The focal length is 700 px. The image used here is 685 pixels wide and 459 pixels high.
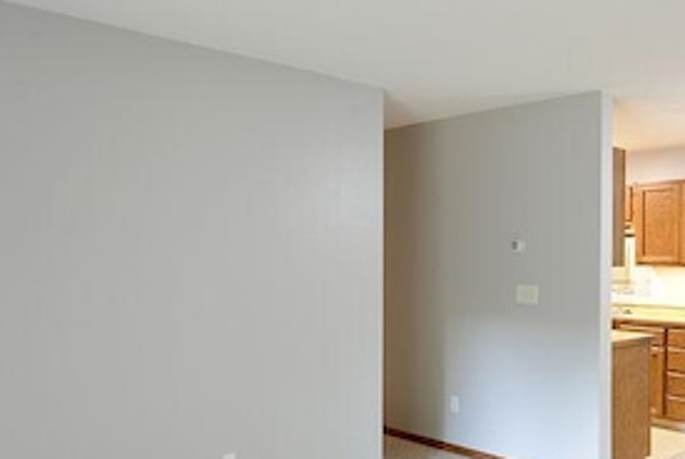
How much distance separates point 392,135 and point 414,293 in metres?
1.23

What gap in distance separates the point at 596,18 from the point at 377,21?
0.91 m

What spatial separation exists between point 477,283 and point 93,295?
254 centimetres

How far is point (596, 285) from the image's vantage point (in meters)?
3.99

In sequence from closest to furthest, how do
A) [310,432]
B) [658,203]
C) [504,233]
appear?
1. [310,432]
2. [504,233]
3. [658,203]

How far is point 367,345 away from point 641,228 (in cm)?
323

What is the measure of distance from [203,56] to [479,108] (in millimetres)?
1933

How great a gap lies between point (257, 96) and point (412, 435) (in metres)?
2.91

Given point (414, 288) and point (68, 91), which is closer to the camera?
point (68, 91)

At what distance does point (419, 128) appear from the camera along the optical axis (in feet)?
17.0

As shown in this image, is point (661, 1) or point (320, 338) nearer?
point (661, 1)

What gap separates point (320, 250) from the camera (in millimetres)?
3931

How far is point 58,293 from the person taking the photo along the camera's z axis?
10.2 ft

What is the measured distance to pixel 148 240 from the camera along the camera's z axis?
3340mm

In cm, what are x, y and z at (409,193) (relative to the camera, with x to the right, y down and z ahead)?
(53, -27, 525)

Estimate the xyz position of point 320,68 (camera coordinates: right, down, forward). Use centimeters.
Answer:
(-10, -85, 382)

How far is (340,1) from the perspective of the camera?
2.77m

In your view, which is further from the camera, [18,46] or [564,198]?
[564,198]

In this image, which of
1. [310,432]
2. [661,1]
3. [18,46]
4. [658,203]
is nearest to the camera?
[661,1]

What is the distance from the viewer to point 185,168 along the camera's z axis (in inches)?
136

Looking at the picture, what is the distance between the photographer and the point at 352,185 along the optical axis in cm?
408

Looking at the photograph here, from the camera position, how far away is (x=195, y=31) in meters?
3.27

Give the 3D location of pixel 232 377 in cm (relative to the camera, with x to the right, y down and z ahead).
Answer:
(-53, 76, 358)
